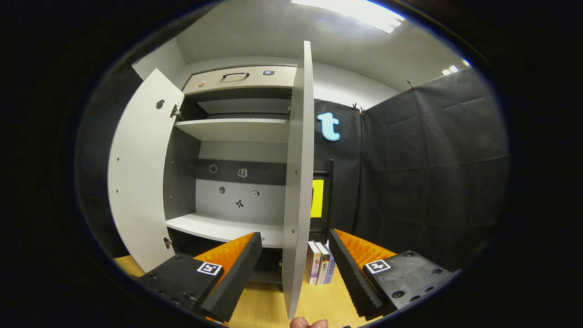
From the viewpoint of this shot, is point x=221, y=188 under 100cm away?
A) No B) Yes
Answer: B
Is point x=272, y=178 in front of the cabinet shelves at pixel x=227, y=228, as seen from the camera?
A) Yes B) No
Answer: B
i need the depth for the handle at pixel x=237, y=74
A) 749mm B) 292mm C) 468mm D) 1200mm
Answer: C
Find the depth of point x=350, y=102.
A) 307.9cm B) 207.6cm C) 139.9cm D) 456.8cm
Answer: C
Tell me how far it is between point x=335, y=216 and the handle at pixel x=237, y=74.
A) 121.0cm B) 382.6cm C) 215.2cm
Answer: A
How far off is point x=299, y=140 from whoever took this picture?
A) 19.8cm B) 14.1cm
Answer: A
